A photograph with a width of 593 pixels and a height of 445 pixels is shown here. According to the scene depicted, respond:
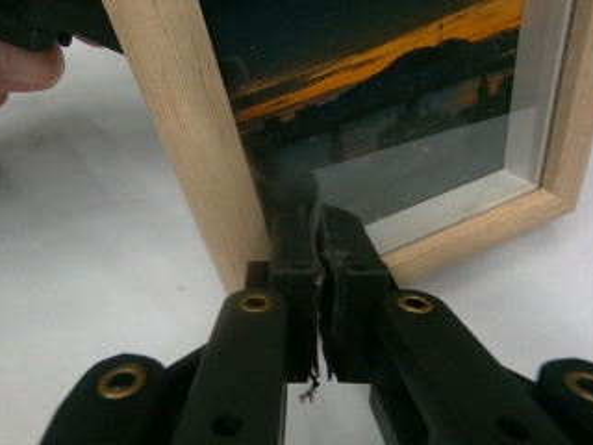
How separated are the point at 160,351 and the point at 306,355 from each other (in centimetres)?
7.5

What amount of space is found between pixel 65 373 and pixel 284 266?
10.0 cm

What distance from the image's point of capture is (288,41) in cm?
9.4

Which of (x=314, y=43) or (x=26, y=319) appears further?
(x=26, y=319)

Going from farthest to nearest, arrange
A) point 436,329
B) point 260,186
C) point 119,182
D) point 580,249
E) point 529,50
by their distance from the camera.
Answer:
point 119,182 → point 580,249 → point 529,50 → point 260,186 → point 436,329

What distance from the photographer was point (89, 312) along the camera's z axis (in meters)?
0.14

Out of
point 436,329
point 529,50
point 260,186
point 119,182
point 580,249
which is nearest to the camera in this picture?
point 436,329

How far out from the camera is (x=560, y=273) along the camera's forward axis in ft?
0.47

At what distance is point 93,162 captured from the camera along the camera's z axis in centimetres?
17.8

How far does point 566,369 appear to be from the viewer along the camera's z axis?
5.7 centimetres

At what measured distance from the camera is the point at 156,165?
0.17 m

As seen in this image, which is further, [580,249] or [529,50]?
[580,249]

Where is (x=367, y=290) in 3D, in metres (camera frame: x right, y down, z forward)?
(0.013, 0.012, 0.075)

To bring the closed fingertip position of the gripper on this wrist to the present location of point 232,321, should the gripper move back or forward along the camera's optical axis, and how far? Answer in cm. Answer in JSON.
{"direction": "back", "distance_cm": 4.8}

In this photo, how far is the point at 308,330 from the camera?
0.08 meters

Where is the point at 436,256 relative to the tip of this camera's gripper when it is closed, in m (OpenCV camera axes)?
(0.040, 0.004, 0.012)

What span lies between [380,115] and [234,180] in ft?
0.15

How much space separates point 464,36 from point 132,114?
0.493 ft

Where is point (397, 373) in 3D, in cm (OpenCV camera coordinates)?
(1.7, 2.5, 6.8)

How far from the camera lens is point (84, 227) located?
6.27 inches

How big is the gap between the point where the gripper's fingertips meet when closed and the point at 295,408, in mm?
51

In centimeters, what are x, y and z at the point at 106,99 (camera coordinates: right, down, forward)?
(-9.7, -6.3, 20.0)

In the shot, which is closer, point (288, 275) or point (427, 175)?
point (288, 275)

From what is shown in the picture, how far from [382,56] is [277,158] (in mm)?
38

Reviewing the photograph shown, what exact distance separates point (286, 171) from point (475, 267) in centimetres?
8.7

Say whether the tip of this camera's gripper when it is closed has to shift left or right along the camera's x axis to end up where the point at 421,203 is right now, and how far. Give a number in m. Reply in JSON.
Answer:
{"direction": "right", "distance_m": 0.039}

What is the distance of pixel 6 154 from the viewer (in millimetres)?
182
